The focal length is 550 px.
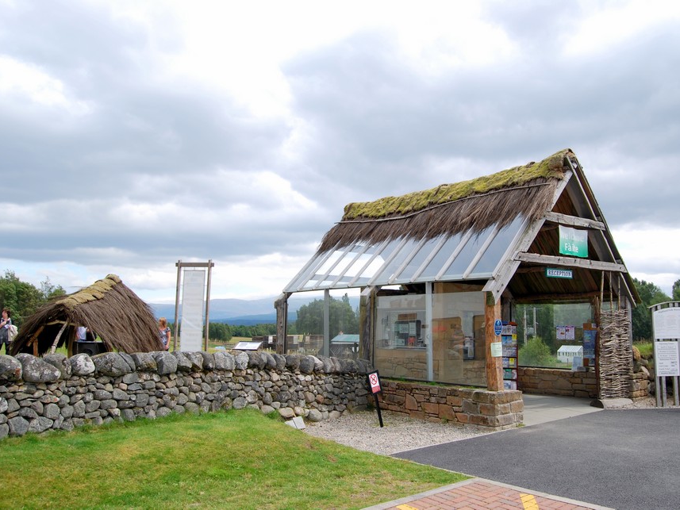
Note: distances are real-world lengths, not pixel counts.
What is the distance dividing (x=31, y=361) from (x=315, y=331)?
6.99 meters

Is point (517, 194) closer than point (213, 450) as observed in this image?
No

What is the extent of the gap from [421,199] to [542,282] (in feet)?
13.8

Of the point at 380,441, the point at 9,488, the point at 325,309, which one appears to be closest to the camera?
the point at 9,488

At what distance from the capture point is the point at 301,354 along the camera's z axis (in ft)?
41.8

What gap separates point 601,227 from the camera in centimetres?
1265

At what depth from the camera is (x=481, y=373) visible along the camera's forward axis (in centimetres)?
1035

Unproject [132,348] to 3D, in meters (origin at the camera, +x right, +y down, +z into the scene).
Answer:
(-4.15, 1.88, 11.17)

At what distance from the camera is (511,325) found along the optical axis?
12705 mm

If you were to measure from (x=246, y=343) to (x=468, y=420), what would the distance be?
13404 millimetres

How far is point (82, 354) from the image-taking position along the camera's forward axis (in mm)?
8377

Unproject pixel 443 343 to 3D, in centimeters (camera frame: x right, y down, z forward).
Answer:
(208, 179, 1105)

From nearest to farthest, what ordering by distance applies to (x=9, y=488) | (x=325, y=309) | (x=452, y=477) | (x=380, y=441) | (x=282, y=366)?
(x=9, y=488)
(x=452, y=477)
(x=380, y=441)
(x=282, y=366)
(x=325, y=309)

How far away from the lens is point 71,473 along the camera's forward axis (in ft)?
20.0

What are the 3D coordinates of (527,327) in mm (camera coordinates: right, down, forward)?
(5263, 2029, 15354)

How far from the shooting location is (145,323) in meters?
12.1

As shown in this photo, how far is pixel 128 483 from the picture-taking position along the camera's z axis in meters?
5.96

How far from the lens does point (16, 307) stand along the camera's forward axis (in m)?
41.9

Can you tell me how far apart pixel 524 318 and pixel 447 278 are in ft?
19.2

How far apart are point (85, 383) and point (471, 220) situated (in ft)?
26.4

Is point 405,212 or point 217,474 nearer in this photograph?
point 217,474

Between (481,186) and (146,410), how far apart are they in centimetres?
842

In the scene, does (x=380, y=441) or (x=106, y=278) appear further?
(x=106, y=278)
